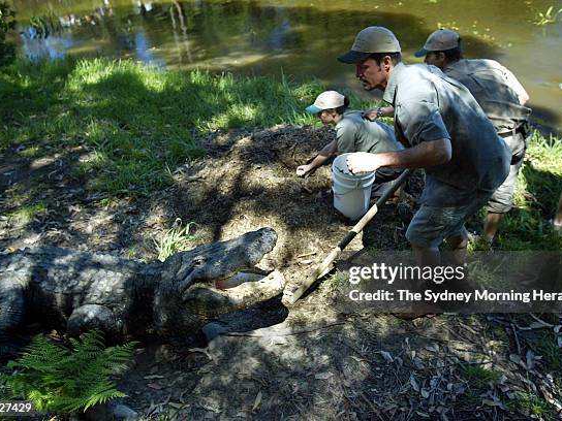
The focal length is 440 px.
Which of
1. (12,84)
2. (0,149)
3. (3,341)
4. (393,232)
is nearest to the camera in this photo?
(3,341)

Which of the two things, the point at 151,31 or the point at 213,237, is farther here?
the point at 151,31

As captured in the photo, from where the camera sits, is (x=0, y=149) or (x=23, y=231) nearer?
(x=23, y=231)

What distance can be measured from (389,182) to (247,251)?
1952 millimetres

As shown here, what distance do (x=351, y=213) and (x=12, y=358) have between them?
9.12 ft

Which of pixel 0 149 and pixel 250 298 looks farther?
pixel 0 149

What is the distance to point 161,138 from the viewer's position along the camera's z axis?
5798mm

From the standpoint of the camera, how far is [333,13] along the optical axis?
1190 cm

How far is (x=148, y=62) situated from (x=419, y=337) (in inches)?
369

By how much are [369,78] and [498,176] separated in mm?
979

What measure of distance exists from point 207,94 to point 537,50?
20.8ft

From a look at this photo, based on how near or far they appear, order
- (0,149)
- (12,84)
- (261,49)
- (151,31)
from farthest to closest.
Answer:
(151,31), (261,49), (12,84), (0,149)

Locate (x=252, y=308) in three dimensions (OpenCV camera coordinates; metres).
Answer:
(-0.22, 0.75, 3.41)

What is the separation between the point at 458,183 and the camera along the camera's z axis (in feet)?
8.67

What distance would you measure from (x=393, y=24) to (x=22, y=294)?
994cm

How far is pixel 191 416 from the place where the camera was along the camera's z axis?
2.58m

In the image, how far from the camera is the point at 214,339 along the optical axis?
305cm

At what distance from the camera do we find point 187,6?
551 inches

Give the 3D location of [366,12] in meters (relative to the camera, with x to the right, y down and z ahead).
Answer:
(2.23, -5.17, 11.57)

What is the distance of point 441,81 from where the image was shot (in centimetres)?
245

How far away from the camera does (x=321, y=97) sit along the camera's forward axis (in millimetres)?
4061

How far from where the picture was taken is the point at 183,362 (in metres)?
3.01

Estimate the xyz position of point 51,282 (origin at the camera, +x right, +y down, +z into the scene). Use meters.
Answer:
(-1.72, 0.54, 3.31)
